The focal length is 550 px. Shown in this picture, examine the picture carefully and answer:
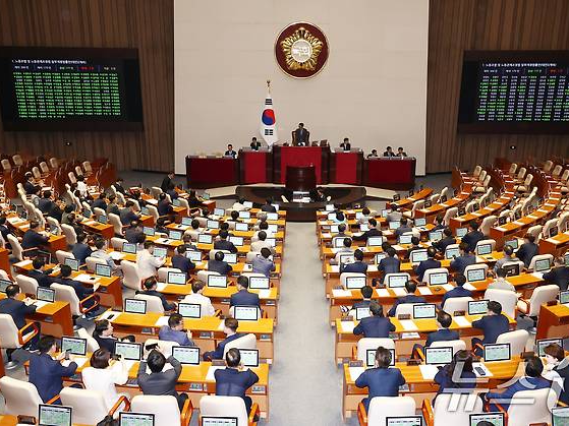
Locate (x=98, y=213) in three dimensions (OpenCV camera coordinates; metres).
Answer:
(-4.74, 0.00, 14.14)

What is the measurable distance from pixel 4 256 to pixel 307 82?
13.7 meters

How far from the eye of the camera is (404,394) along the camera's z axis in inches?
282

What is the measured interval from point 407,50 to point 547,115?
6.19m

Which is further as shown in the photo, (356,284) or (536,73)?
(536,73)

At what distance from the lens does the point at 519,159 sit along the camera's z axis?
2332cm

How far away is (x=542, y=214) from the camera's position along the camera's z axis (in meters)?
14.2

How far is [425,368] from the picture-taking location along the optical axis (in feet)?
23.3

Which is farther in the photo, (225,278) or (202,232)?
(202,232)

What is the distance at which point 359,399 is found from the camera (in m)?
7.17

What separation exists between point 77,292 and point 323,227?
6.33 metres

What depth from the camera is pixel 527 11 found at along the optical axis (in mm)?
21515

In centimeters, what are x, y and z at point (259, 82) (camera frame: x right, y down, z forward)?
(-100, -514, 2175)

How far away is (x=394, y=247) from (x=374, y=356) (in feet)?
18.7

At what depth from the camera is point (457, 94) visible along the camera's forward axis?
22.2 metres

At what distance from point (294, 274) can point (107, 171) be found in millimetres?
11159

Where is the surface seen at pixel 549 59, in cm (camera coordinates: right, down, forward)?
(1022, -594, 2100)

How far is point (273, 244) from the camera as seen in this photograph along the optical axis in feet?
39.9

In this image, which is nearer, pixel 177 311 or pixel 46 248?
pixel 177 311

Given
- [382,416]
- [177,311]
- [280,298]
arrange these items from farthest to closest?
[280,298], [177,311], [382,416]

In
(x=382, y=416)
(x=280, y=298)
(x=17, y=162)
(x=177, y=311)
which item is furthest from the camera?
(x=17, y=162)

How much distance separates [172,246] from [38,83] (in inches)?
518

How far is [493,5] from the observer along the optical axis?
21.5 metres
